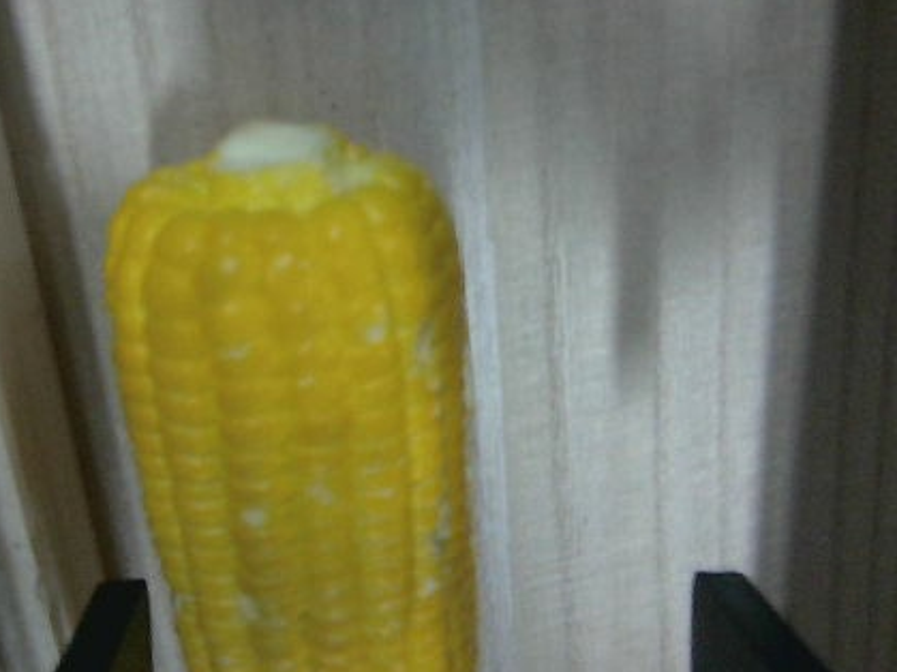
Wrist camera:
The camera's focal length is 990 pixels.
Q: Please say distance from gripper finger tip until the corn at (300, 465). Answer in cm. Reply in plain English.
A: The gap from the gripper tips to the corn at (300, 465) is around 4.6 cm.
